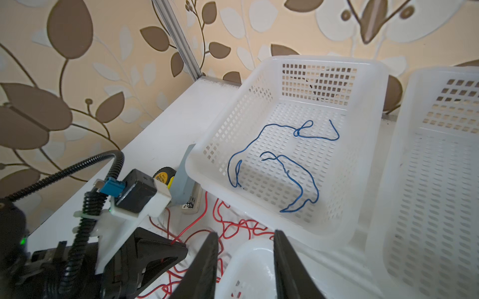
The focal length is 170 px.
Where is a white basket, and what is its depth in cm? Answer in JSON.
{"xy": [280, 97], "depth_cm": 47.1}
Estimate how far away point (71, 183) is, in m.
0.524
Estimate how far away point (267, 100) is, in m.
0.450
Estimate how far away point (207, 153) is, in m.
0.322
